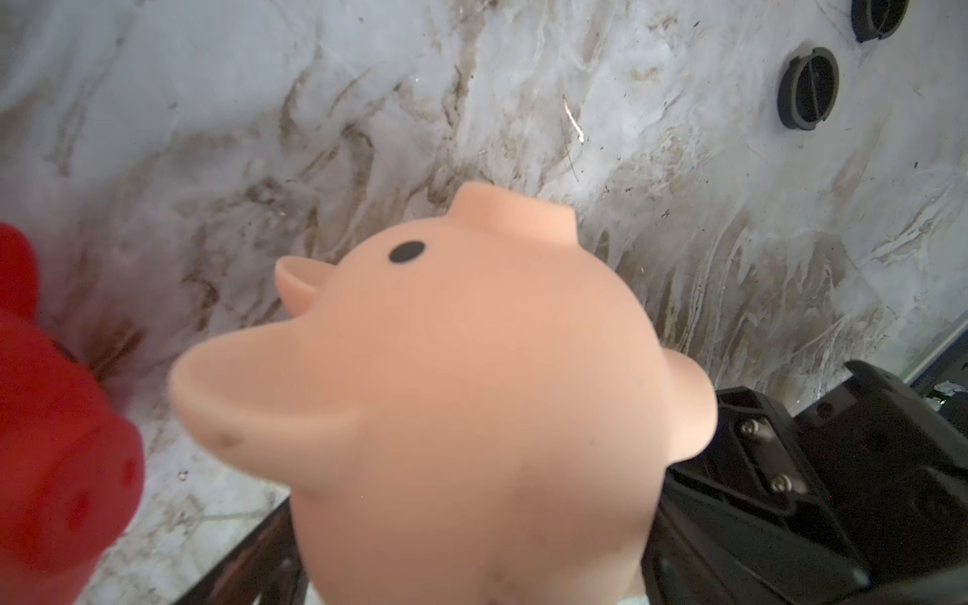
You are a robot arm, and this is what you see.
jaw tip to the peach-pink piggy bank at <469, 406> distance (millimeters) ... 52
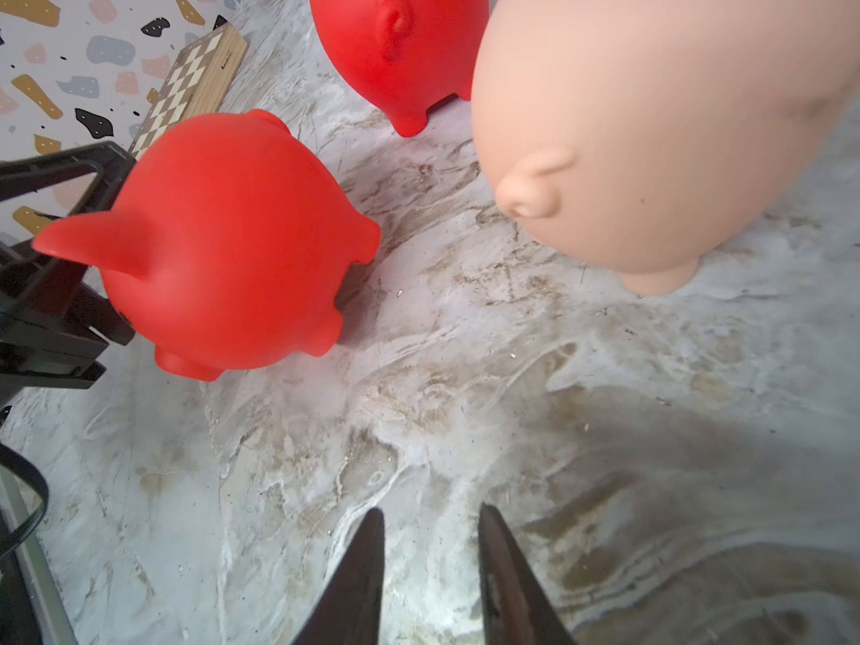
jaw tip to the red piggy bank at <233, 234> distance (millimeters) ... 118
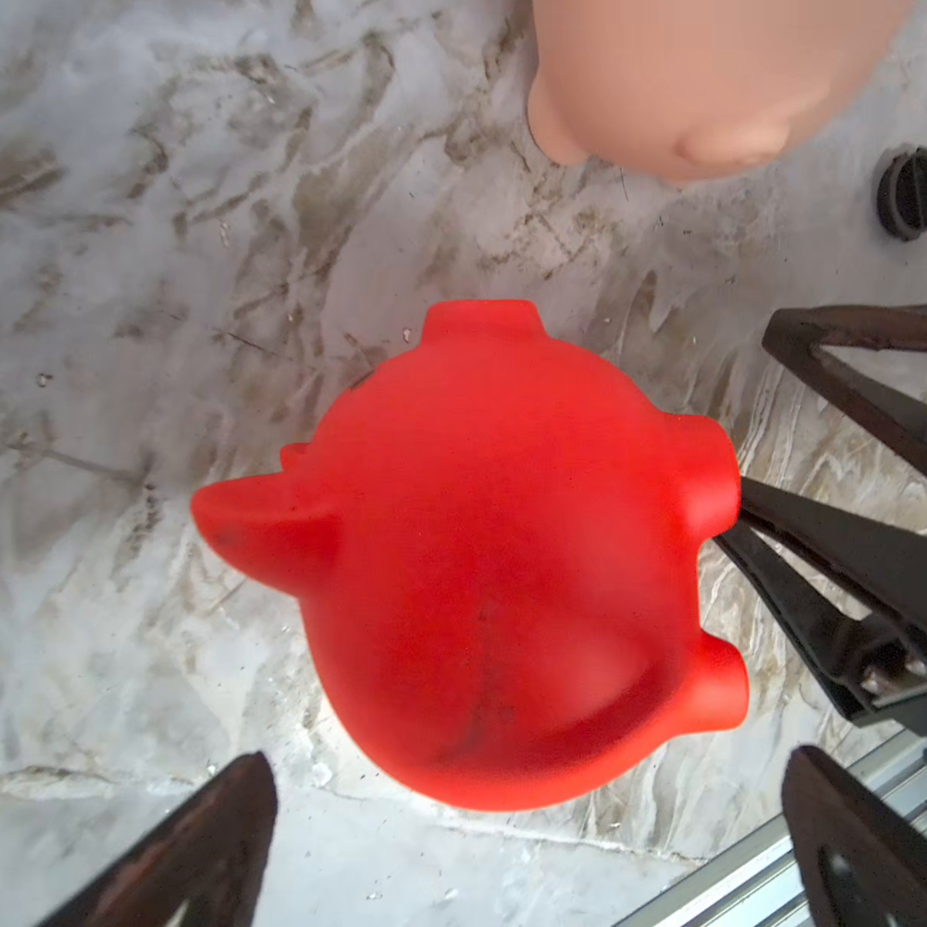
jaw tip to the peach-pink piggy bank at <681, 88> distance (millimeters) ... 146
